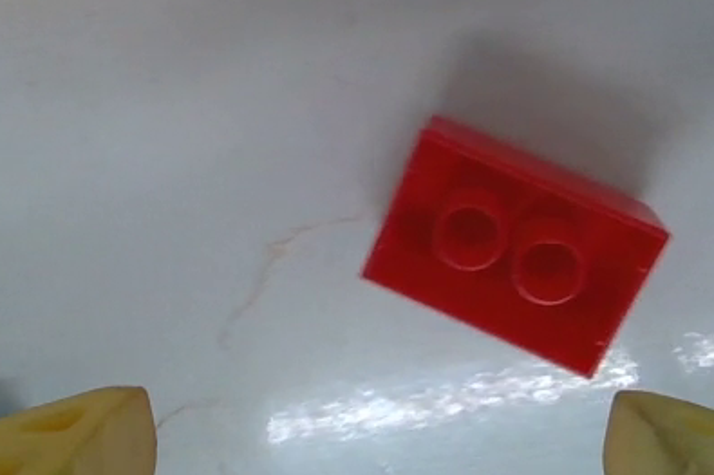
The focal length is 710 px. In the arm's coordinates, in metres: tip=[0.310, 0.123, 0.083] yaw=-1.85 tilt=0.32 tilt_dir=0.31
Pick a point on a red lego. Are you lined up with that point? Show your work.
Red lego: pixel (516, 248)
Spot straight below the gripper: (421, 302)
Gap right in the image ≈ 0.018 m
Gap up in the image ≈ 0.011 m
Image right, in the arm's axes = (cos(yaw), sin(yaw)) = (cos(-1.85), sin(-1.85)) = (-0.276, -0.961)
Image up, in the arm's axes = (-sin(yaw), cos(yaw)) = (0.961, -0.276)
Move = gap right × image right + gap up × image up = 0.018 × (-0.276, -0.961) + 0.011 × (0.961, -0.276) = (0.006, -0.020) m
Target = tip + move = (0.310, 0.123) + (0.006, -0.020) = (0.316, 0.103) m
Length of the move = √(0.006² + (-0.020)²) = 0.021 m
Lined up (within 0.02 m)? 0.021 ≥ 0.02, so no
